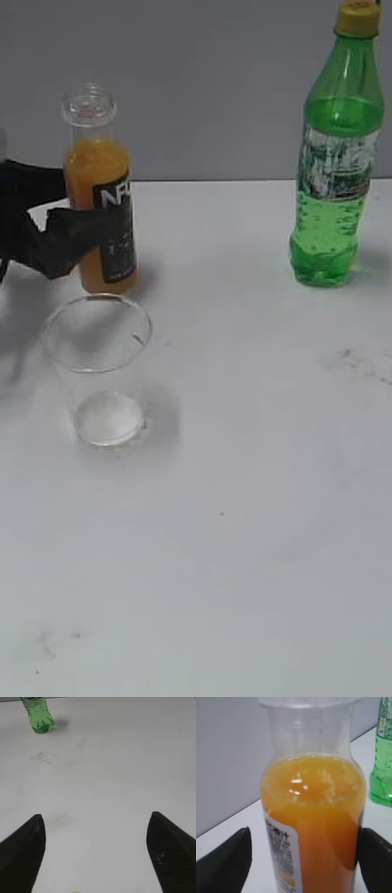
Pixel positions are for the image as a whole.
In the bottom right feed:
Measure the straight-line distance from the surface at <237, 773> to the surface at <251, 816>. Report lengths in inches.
I get 2.5 inches.
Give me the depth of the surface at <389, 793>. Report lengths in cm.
Looks like 27.3 centimeters.
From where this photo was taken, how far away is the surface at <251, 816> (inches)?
Around 10.7 inches.
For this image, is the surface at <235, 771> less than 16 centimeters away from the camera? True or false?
false
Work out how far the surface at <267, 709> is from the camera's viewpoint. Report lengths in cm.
It's roughly 28.3 centimeters from the lens.
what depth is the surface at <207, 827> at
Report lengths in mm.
That's 270 millimeters.
